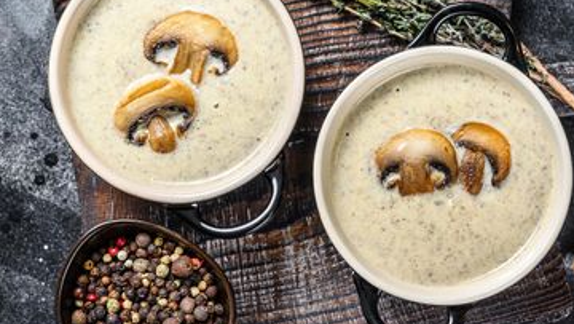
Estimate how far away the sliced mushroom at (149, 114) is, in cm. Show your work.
Edge pixels: (113, 114), (195, 114)
Real size ≈ 4.3 cm
Size in pixels = 195 − 113 = 82 px
Focal length ≈ 1300 px
Depth = focal length × real size ÷ size in pixels = 1300 × 4.3 ÷ 82 = 68.2 cm
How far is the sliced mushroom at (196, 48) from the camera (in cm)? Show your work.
Edge pixels: (142, 46), (238, 46)
Real size ≈ 4.9 cm
Size in pixels = 238 − 142 = 96 px
Depth = focal length × real size ÷ size in pixels = 1300 × 4.9 ÷ 96 = 66.4 cm
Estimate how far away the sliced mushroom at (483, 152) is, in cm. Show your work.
Edge pixels: (476, 121), (476, 195)
Real size ≈ 3.7 cm
Size in pixels = 195 − 121 = 74 px
Depth = focal length × real size ÷ size in pixels = 1300 × 3.7 ÷ 74 = 65.0 cm
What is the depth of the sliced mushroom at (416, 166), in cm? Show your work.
Edge pixels: (374, 162), (458, 162)
Real size ≈ 4.2 cm
Size in pixels = 458 − 374 = 84 px
Depth = focal length × real size ÷ size in pixels = 1300 × 4.2 ÷ 84 = 65.0 cm
